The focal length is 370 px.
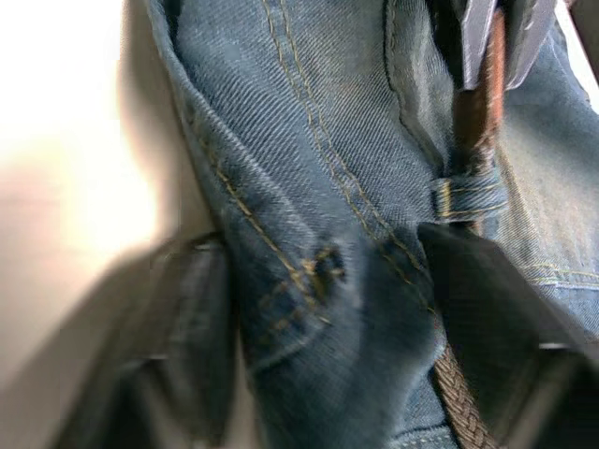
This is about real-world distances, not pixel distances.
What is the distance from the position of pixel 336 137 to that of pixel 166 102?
0.05m

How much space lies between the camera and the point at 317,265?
8.1cm

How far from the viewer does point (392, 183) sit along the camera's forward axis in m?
0.11

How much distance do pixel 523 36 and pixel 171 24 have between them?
0.324 feet

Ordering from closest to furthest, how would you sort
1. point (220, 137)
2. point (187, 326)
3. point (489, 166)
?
point (187, 326) → point (220, 137) → point (489, 166)

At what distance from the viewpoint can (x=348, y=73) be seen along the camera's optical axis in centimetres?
11.7

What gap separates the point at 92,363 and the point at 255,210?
41 mm

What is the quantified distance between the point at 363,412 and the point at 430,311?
0.03 m

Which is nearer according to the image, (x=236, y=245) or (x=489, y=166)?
(x=236, y=245)

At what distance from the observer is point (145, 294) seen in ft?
0.24

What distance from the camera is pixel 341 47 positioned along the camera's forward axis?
0.382 feet

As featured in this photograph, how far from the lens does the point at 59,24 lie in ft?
0.26

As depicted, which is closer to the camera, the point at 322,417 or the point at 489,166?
the point at 322,417

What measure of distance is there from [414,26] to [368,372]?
112 millimetres

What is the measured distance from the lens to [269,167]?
0.08 m

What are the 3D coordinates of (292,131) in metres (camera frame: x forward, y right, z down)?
(0.094, -0.002, -0.022)

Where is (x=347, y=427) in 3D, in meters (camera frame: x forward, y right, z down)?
(0.075, 0.010, 0.043)

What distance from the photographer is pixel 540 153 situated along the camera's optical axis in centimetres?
20.3

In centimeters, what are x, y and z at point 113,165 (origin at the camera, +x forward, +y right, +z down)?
(8.0, -4.0, -1.2)

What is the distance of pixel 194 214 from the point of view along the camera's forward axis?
0.08m

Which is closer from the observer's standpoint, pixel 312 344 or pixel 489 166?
pixel 312 344

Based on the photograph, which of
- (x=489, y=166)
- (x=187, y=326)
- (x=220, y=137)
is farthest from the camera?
(x=489, y=166)

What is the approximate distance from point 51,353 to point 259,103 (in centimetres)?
6.7
